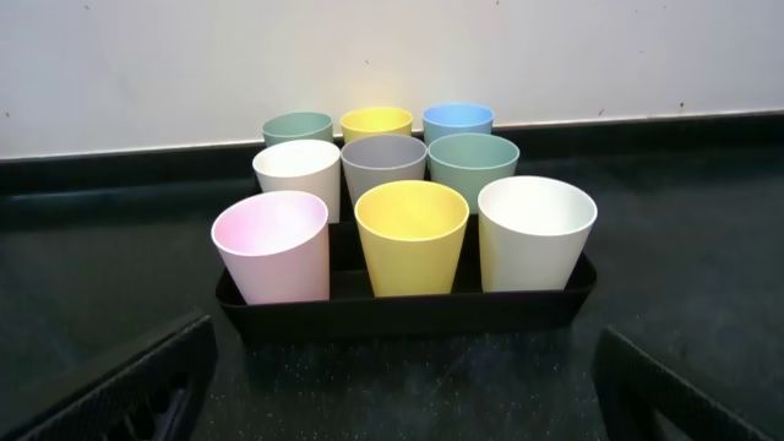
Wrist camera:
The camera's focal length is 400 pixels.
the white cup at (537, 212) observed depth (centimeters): 29.3
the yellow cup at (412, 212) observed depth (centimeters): 30.0
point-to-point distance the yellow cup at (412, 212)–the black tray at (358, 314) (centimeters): 8.6
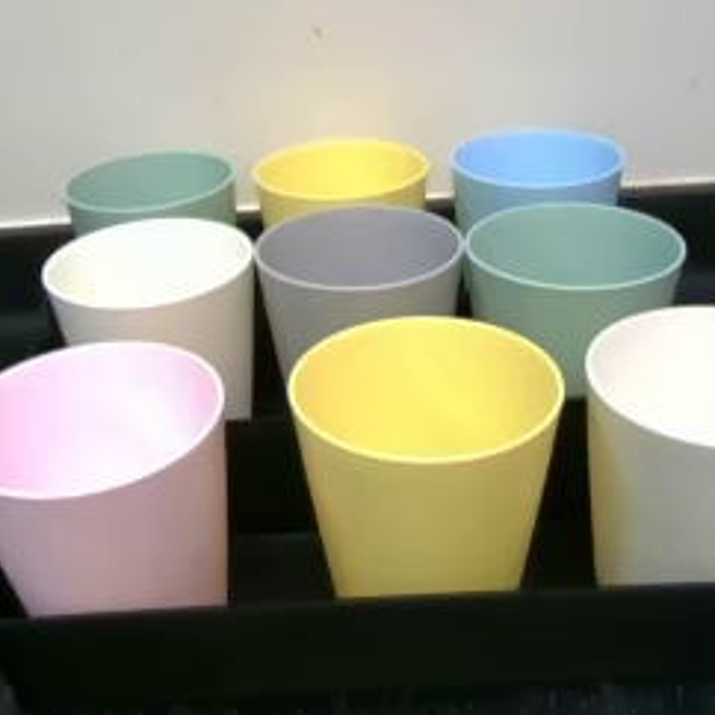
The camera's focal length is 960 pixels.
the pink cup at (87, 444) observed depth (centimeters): 29.5
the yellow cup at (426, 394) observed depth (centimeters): 29.9
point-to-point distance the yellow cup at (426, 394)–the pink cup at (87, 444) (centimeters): 10.6
